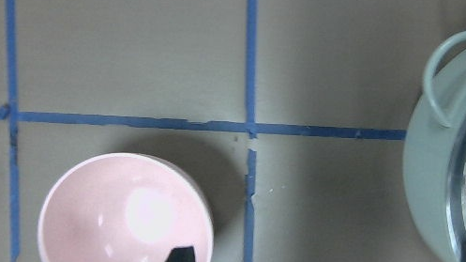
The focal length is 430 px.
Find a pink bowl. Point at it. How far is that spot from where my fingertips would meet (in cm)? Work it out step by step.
Where the fingertips would meet: pixel (324, 256), depth ≈ 16.0 cm
Pink bowl: pixel (116, 213), depth ≈ 45.5 cm
Ahead = object depth − fingertip depth = 45.5 − 16.0 = 29.5 cm
Right of the fingertips ≈ -19.7 cm
Down from the fingertips ≈ 6.3 cm
Distance = √(ahead² + right² + down²) = √(29.5² + (-19.7)² + 6.3²) = 36.0 cm
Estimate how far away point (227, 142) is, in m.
0.465
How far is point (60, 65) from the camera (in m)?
0.471
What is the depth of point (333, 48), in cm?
46.5
